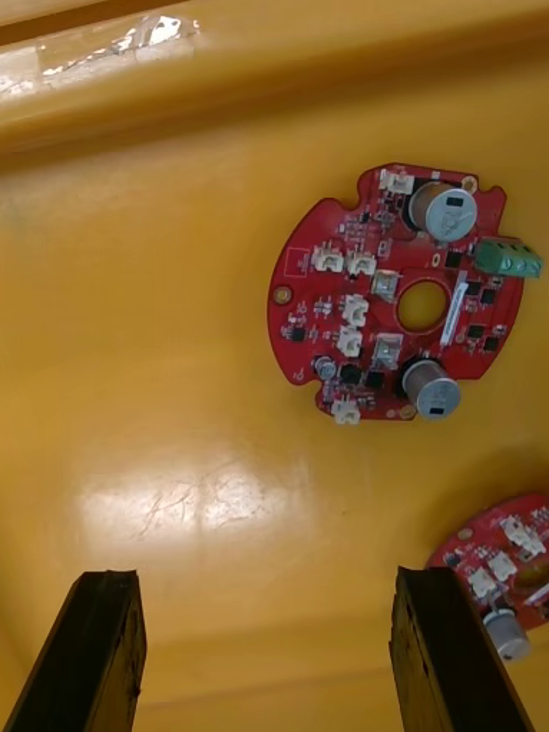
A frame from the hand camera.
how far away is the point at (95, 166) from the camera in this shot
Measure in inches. 7.0
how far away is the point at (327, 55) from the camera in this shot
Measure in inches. 4.4
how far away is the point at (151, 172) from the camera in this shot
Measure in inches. 7.0
